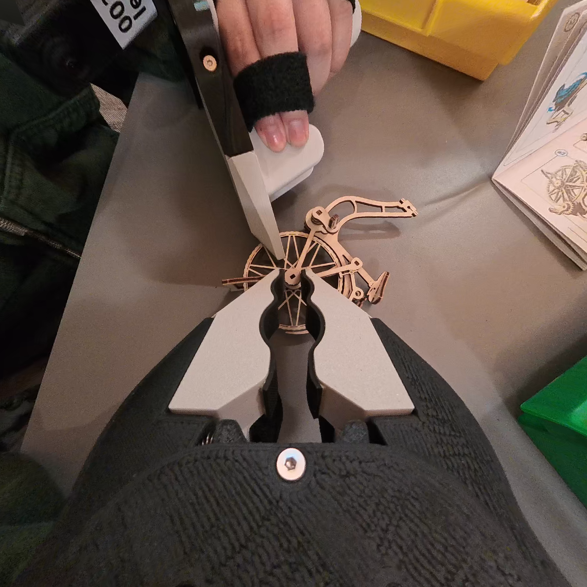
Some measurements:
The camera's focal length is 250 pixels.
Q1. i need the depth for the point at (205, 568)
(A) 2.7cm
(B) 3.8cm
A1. (B)

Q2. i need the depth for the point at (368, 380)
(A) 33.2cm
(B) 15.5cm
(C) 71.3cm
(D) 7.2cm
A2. (D)

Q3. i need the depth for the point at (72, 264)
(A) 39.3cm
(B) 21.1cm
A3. (B)

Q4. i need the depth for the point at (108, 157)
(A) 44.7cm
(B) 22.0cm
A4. (B)

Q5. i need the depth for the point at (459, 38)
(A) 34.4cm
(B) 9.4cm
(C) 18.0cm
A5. (C)

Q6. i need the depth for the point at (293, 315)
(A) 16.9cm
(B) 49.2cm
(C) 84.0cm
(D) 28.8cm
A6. (A)

